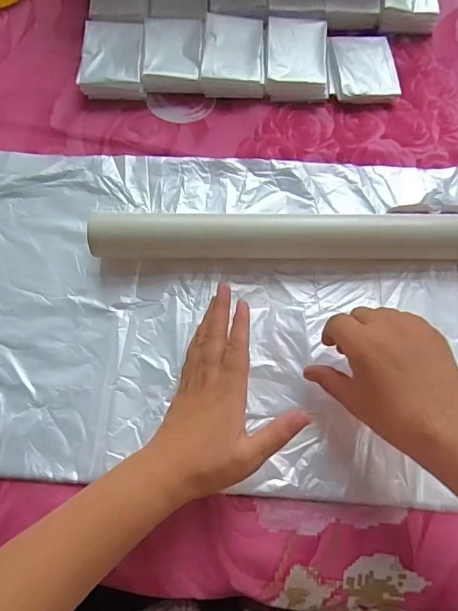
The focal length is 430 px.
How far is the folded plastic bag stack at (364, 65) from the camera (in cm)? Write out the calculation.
Edge pixels: (328, 71), (397, 71)
Physical size: about 7.4 cm
Size in pixels = 397 - 328 = 69 px
Distance = focal length * physical size / size in pixels = 430 * 7.4 / 69 = 46.1 cm
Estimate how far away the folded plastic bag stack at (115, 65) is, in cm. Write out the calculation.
Edge pixels: (111, 22), (111, 100)
Physical size: about 8.5 cm
Size in pixels = 100 - 22 = 78 px
Distance = focal length * physical size / size in pixels = 430 * 8.5 / 78 = 46.9 cm
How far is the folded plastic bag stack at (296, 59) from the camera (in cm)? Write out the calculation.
Edge pixels: (296, 18), (296, 101)
Physical size: about 9.0 cm
Size in pixels = 101 - 18 = 83 px
Distance = focal length * physical size / size in pixels = 430 * 9.0 / 83 = 46.6 cm
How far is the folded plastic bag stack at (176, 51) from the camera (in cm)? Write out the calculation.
Edge pixels: (172, 18), (172, 93)
Physical size: about 8.2 cm
Size in pixels = 93 - 18 = 75 px
Distance = focal length * physical size / size in pixels = 430 * 8.2 / 75 = 47.0 cm
